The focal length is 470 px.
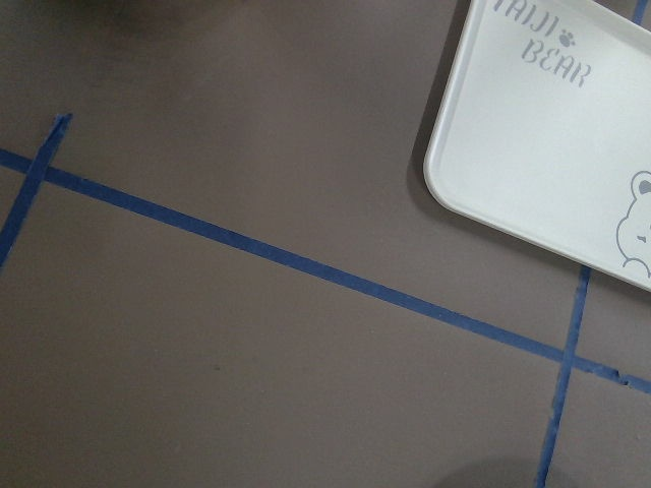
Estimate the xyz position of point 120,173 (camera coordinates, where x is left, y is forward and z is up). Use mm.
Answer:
(131, 303, 47)

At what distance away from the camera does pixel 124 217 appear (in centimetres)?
30.0

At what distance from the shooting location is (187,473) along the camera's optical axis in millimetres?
292

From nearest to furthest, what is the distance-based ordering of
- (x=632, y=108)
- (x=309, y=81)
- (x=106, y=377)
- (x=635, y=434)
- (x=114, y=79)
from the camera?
(x=106, y=377) < (x=114, y=79) < (x=309, y=81) < (x=635, y=434) < (x=632, y=108)

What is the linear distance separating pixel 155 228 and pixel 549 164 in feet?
0.995

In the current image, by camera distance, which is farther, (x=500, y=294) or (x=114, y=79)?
(x=500, y=294)

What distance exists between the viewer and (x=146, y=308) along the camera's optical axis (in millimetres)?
297

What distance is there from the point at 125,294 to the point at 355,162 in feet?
0.585

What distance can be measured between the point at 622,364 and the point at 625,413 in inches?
1.50

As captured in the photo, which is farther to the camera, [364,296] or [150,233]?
[364,296]

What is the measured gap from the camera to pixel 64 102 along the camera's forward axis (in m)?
0.300

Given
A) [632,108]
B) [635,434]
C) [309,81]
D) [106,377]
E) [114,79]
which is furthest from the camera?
[632,108]

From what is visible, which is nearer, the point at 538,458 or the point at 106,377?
the point at 106,377

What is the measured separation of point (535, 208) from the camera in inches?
14.59

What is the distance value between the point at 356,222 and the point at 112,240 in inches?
6.35

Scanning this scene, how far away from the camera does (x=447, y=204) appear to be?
13.72 inches

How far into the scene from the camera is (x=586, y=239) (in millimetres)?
378

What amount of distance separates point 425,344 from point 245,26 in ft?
0.851

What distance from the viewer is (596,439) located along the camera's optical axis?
36.5cm

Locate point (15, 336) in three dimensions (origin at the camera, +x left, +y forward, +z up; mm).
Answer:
(183, 279, -53)

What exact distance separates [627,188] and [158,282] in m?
0.377

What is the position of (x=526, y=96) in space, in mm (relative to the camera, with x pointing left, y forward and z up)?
(-161, 381, 122)

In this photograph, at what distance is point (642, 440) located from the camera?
1.232 ft
